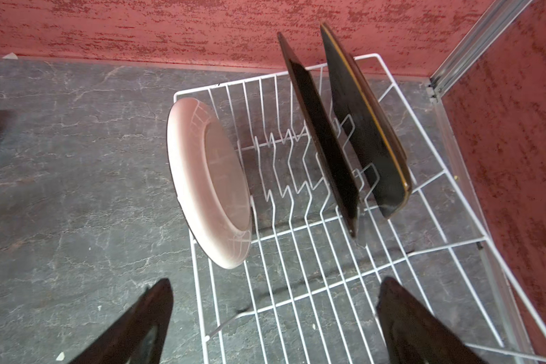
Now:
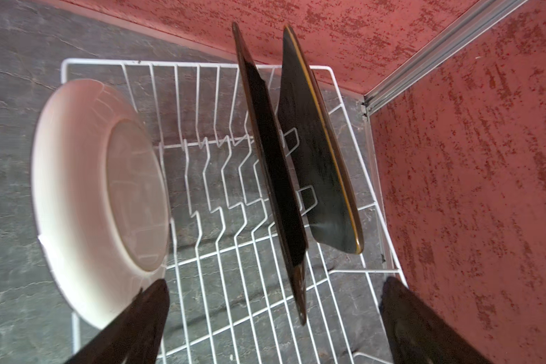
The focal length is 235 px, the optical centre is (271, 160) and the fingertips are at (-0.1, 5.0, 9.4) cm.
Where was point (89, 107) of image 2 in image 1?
[192, 113]
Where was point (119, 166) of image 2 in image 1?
[212, 156]
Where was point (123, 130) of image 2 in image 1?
[212, 129]
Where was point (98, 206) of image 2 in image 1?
[205, 181]
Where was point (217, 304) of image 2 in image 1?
[296, 278]
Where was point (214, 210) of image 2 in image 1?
[284, 193]
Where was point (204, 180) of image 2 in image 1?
[274, 172]
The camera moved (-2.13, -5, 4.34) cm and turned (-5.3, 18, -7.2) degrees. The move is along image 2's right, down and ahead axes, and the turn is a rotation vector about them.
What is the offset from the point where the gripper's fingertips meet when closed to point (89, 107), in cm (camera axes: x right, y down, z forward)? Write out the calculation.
Same point in image 1: (192, 113)
Lens distortion: small
Corrected for the turn = (192, 113) rotated by (5.3, -18, 7.2) degrees = (103, 62)
Disparity in y = 62 − 107 = -45 px
Pixels from centre = 62 − 160 = -98 px
Depth = (focal length × move down − pixels from centre × move ahead) / disparity = (235 × (-5) − (-98) × 4.34) / (-45) = (-1175 − (-425.32)) / (-45) = -749.68 / (-45) = 16.7 cm
Right of the camera ≈ -13.0 cm
Down from the camera ≈ -3.5 cm
From the fingertips = (right, down, depth) − fingertips = (-13.0, -3.5, 16.7) − (-0.1, 5.0, 9.4) = (-12.9, -8.5, 7.3) cm
Is that point where the fingertips would close? no
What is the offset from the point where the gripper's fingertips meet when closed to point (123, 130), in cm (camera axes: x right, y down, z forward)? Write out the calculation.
Same point in image 1: (212, 129)
Lens distortion: small
Corrected for the turn = (212, 129) rotated by (5.3, -18, 7.2) degrees = (129, 87)
Disparity in y = 87 − 130 = -43 px
Pixels from centre = 87 − 160 = -73 px
Depth = (focal length × move down − pixels from centre × move ahead) / disparity = (235 × (-5) − (-73) × 4.34) / (-43) = (-1175 − (-316.82)) / (-43) = -858.18 / (-43) = 20.0 cm
Right of the camera ≈ -12.6 cm
Down from the camera ≈ -2.4 cm
From the fingertips = (right, down, depth) − fingertips = (-12.6, -2.4, 20.0) − (-0.1, 5.0, 9.4) = (-12.5, -7.4, 10.6) cm
Is that point where the fingertips would close? no
